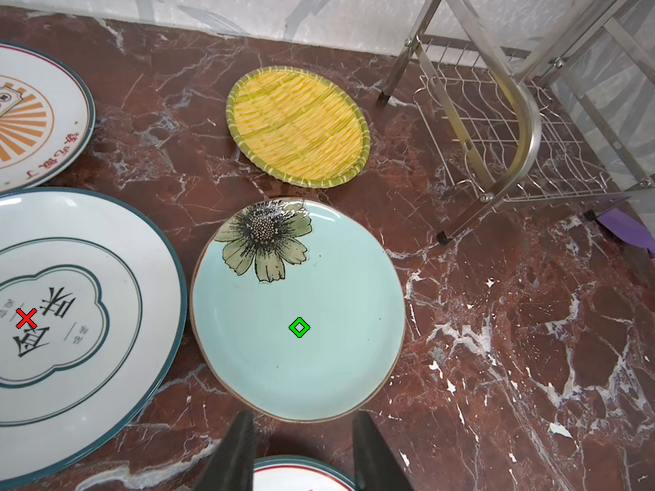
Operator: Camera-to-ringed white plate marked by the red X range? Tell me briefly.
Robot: 221 millimeters, roughly.
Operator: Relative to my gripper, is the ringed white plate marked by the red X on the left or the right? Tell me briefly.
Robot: Left!
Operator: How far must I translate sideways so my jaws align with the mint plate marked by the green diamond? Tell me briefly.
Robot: Best guess: 6 millimeters left.
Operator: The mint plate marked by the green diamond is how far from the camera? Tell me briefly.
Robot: Roughly 275 millimeters.
